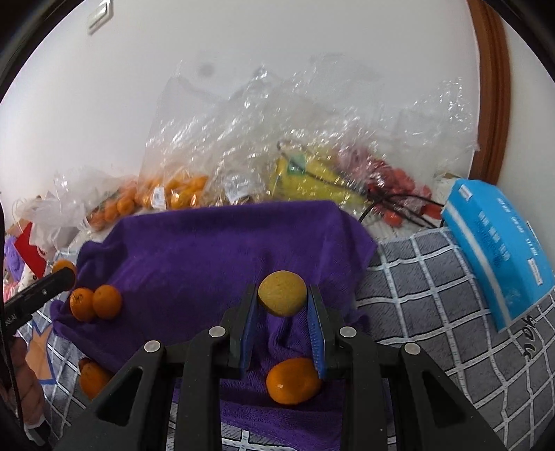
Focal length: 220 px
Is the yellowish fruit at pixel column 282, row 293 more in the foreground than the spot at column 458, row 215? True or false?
True
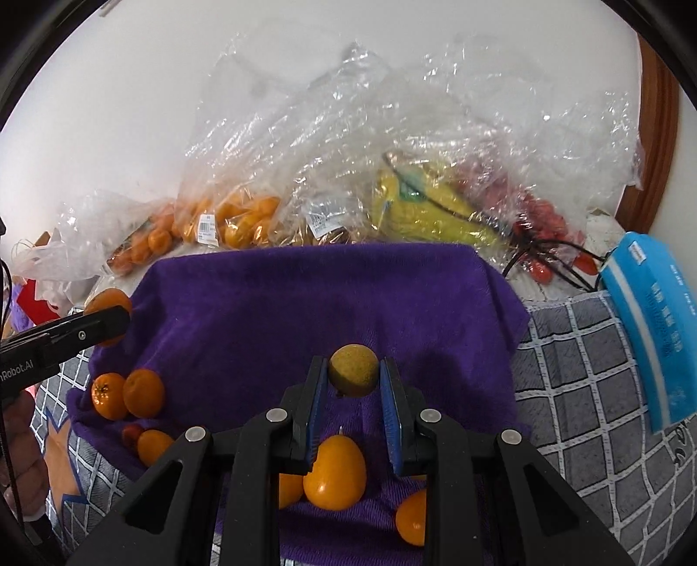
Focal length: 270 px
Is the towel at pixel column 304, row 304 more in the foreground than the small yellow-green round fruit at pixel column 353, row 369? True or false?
False
